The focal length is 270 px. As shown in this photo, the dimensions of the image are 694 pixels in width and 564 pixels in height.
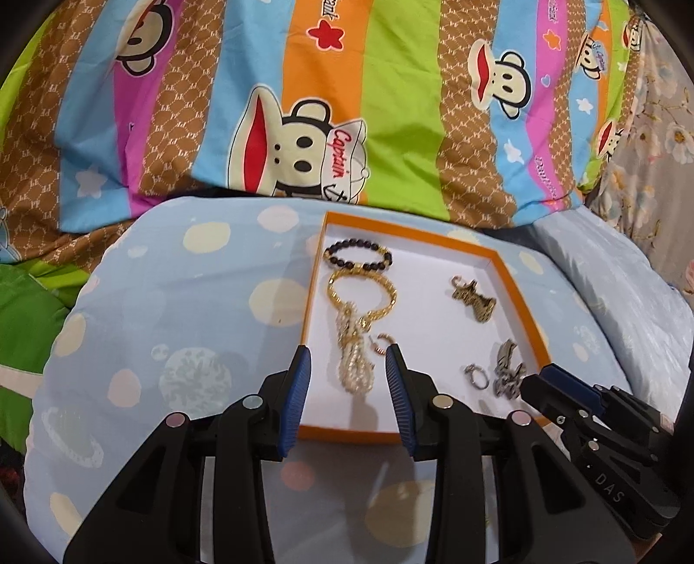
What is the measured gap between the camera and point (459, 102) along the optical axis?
39.3cm

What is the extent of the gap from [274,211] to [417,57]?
15.29 inches

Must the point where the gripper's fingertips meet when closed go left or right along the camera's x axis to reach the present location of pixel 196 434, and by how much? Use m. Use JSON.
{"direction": "left", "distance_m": 0.046}

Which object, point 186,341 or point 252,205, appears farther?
point 252,205

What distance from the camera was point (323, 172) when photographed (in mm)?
359

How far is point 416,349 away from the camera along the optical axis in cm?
20.0

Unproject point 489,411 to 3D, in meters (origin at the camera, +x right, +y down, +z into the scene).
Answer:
(0.110, 0.100, 0.167)

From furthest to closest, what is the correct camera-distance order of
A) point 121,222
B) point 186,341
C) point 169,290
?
point 121,222, point 169,290, point 186,341

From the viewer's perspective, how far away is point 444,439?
0.200 ft

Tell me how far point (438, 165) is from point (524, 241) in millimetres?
228

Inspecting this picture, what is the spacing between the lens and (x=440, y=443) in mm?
63

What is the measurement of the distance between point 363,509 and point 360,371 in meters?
0.091

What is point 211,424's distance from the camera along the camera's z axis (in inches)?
2.72

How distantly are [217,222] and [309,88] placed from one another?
0.796ft

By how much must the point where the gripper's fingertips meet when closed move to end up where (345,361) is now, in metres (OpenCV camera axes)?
(-0.001, 0.018, 0.043)

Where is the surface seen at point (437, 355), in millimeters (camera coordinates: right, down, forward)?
(72, 58, 199)

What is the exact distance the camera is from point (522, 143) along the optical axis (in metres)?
0.452

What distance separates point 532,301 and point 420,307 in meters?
0.174

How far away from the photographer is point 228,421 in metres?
0.064

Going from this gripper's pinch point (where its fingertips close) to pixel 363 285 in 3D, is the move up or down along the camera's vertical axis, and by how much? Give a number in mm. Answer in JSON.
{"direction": "up", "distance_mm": 32}

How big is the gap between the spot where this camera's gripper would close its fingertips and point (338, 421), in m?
0.054

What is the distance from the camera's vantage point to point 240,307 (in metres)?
0.193

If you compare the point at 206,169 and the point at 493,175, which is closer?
the point at 206,169

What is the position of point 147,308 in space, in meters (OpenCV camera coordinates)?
(-0.159, 0.021, 0.169)

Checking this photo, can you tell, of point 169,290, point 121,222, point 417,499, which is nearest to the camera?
point 417,499

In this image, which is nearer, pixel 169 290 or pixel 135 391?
pixel 135 391

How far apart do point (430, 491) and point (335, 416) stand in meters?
0.079
